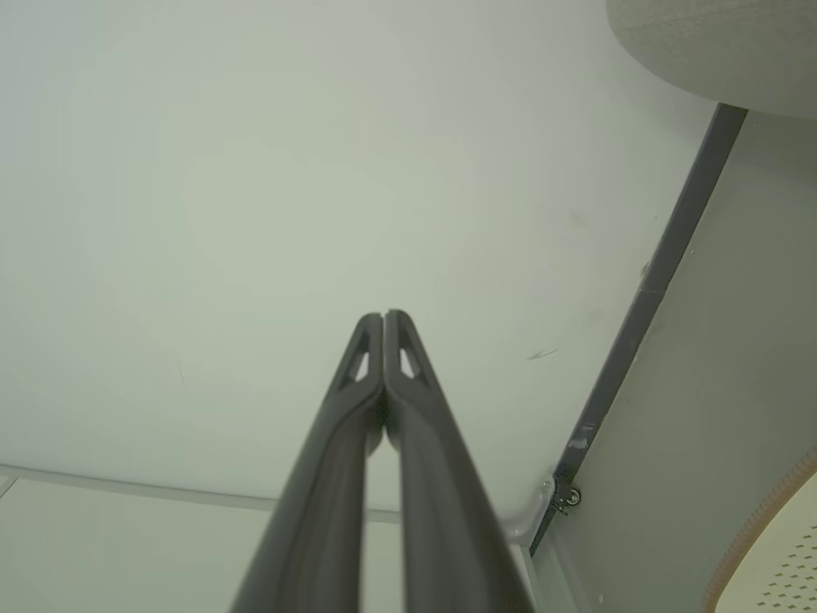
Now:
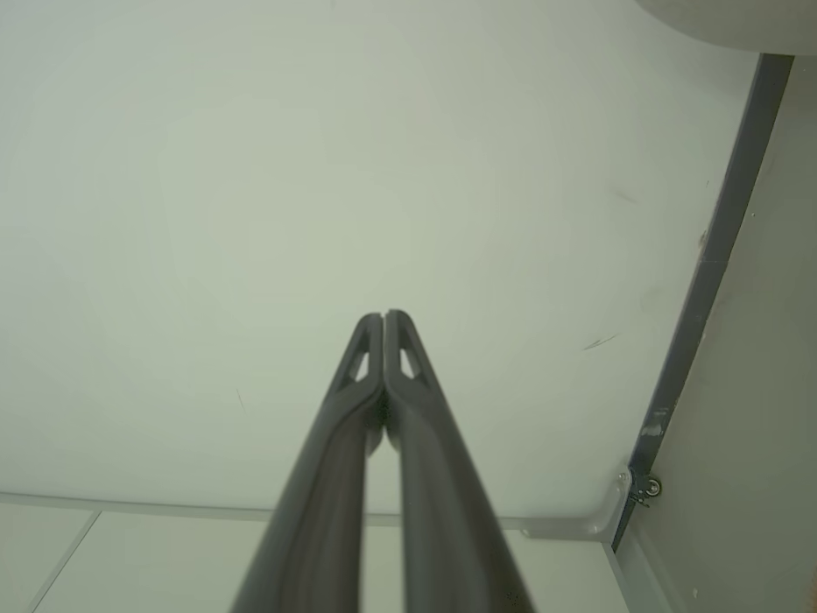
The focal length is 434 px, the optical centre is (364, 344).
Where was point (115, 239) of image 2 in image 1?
[62, 189]
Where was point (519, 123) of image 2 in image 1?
[493, 134]
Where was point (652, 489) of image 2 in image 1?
[573, 498]
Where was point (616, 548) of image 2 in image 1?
[533, 552]
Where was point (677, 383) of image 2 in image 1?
[605, 401]
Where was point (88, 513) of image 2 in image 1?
[2, 479]
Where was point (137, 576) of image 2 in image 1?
[50, 549]
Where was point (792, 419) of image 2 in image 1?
[703, 445]
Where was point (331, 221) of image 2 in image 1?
[297, 203]
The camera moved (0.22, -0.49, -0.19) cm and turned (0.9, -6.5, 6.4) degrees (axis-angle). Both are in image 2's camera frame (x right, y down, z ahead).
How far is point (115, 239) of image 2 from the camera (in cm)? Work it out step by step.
Match in image 1: (62, 189)
Lens distortion: small
With the camera's turn undone = (62, 189) rotated by (-0.9, 6.5, -6.4) degrees = (118, 236)
Parallax in x = 118 - 115 = 3 px, too small to triangulate
Estimated depth ~ 72.7 cm
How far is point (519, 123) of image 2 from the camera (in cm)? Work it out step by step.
Match in image 1: (493, 134)
Lens distortion: small
With the camera's turn undone = (493, 134) rotated by (-0.9, 6.5, -6.4) degrees = (522, 118)
Parallax in y = 118 - 123 = -5 px, too small to triangulate
Estimated depth ~ 62.1 cm
